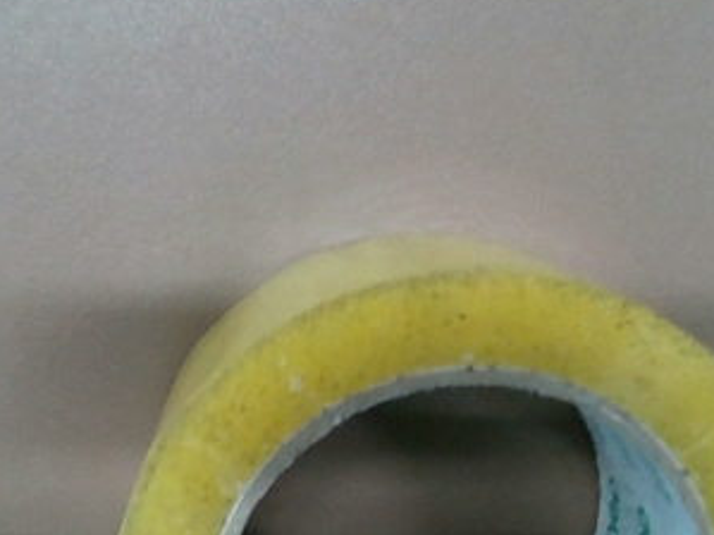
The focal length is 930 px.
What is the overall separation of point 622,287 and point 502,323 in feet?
0.21

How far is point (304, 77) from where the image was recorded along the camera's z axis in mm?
174

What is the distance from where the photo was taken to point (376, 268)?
144 mm

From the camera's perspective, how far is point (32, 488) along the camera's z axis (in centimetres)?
18.0

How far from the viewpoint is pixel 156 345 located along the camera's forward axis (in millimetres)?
178

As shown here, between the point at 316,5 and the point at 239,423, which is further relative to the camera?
the point at 316,5

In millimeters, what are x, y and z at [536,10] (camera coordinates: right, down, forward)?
(33, -48, 176)

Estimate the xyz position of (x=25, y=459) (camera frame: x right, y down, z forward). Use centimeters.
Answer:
(-6.6, 3.8, 17.9)

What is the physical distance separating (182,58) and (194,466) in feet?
0.26

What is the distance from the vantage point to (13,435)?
178 mm

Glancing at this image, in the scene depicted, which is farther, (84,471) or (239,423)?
(84,471)

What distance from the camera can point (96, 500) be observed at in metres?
0.18

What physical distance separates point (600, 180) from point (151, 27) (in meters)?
0.09

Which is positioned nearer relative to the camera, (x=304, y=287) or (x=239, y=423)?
(x=239, y=423)

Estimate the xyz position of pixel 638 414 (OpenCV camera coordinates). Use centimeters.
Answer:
(3.9, 2.1, 13.4)

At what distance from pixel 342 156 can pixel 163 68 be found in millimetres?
38

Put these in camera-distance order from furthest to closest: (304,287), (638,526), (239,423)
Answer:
1. (638,526)
2. (304,287)
3. (239,423)

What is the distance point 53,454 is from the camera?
0.18 metres

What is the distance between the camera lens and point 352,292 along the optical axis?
0.13m

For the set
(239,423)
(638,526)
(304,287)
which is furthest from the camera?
(638,526)

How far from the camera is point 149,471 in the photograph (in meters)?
0.13
